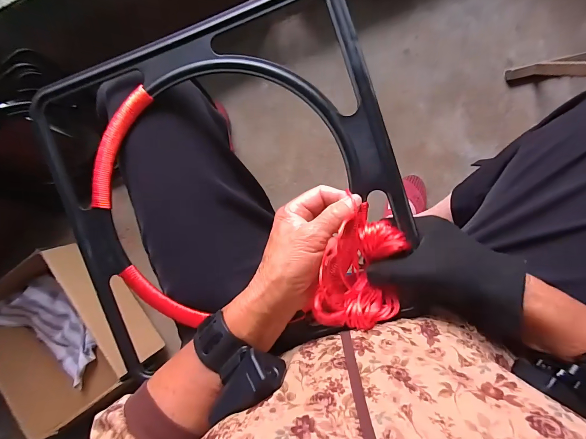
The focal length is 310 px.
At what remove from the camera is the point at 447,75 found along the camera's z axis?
2.561 ft

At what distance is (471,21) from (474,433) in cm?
93.6

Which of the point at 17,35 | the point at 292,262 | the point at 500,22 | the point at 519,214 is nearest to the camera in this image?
the point at 292,262

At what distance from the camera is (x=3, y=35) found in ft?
2.052

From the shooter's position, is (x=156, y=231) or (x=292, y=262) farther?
(x=156, y=231)

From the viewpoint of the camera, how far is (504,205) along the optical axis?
374 millimetres

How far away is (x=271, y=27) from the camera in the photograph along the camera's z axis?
0.815 metres

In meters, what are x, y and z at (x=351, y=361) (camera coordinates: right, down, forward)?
(0.046, 0.112, 0.241)

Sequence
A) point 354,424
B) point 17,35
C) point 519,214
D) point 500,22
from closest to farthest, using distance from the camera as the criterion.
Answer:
point 354,424 < point 519,214 < point 17,35 < point 500,22

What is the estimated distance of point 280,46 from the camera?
81.6 centimetres

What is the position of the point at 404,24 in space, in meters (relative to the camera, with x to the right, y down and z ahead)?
(0.288, -0.505, 0.794)

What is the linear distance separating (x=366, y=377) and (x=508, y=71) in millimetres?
837

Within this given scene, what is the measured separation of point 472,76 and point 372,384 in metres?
0.831

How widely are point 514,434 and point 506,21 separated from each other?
945 millimetres

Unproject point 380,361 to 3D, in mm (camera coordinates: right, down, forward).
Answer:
(67, 108, 233)

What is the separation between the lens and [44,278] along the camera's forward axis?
0.796 metres

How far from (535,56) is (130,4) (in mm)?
919

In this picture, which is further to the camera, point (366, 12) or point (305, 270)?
point (366, 12)

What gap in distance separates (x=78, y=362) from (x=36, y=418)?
0.441ft

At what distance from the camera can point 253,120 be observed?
82.0 cm

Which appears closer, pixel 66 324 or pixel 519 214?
pixel 519 214

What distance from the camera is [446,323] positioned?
27.3 centimetres

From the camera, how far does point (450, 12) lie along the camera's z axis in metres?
0.785
